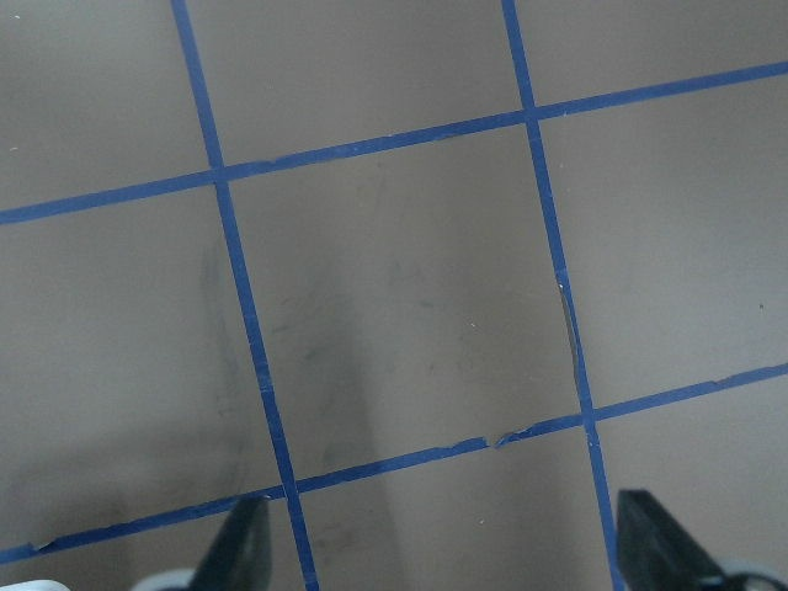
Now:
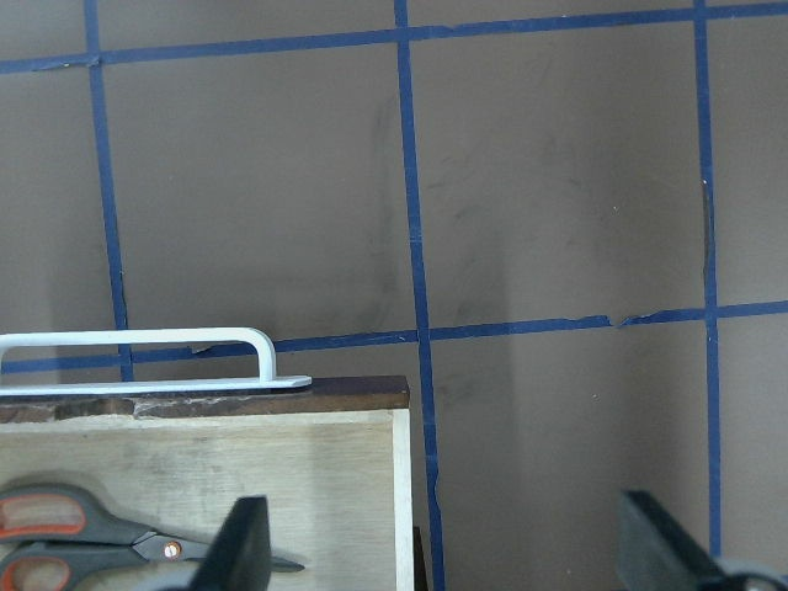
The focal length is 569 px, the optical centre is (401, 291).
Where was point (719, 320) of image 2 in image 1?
[598, 424]
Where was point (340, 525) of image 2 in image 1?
out of view
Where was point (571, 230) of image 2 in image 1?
[431, 355]
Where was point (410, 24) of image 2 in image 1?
[226, 163]
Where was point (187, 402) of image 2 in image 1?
out of view
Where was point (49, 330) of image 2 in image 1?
out of view
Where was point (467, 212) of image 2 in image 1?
[317, 352]
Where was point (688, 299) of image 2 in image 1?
[563, 407]
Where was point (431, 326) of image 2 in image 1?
[297, 478]
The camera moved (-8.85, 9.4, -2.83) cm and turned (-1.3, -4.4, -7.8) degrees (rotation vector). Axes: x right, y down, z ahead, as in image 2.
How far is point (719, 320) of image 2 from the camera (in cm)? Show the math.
Same point in image 1: (598, 424)
Lens distortion: small
Corrected for the turn = (598, 424) rotated by (1.3, 4.4, 7.8) degrees = (627, 443)
Shift in y = 443 - 320 = 123 px
Pixels from centre = 443 - 291 = 152 px
Depth = (focal length · move down - pixels from centre · move ahead) / shift = (569 · 9.4 - 152 · (-2.83)) / 123 = (5348.6 - (-430.16)) / 123 = 5778.76 / 123 = 47.0 cm
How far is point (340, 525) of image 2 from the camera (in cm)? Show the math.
Same point in image 1: out of view, so can't triangulate
Depth by eye ≈ 34.8 cm
